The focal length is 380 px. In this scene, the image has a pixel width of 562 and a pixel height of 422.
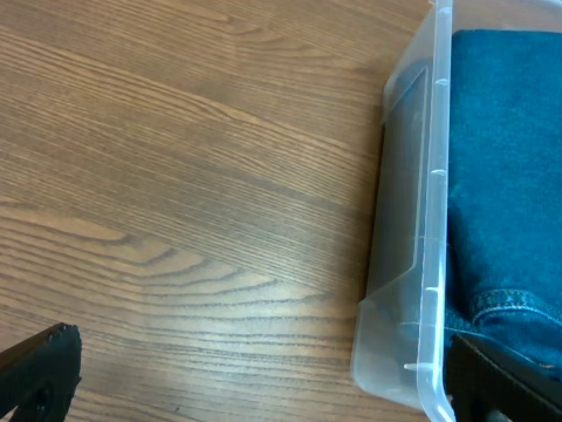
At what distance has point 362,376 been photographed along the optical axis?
31.4 cm

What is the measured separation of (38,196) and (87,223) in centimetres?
4.7

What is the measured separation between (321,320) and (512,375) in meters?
0.27

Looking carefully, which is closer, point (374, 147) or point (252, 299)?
point (252, 299)

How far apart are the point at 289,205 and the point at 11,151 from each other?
0.25 metres

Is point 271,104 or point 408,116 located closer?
point 408,116

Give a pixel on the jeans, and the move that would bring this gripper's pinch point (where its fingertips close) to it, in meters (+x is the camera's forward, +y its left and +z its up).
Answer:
[541, 164], offset (0.207, -0.207, 0.070)

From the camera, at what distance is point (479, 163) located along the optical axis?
11.60 inches

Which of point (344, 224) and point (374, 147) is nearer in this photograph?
point (344, 224)

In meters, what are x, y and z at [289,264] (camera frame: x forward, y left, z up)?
(0.344, -0.007, -0.048)

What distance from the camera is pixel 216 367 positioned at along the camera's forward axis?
0.974 ft

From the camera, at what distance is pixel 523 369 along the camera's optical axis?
74mm

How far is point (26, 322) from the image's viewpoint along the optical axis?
0.27 meters

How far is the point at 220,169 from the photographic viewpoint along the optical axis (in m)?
0.36

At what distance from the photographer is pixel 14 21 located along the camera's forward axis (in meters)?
0.36

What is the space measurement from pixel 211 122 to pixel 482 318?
0.28 meters

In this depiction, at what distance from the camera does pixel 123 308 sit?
29.4 cm

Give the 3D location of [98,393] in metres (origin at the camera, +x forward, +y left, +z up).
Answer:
(0.269, 0.133, -0.133)
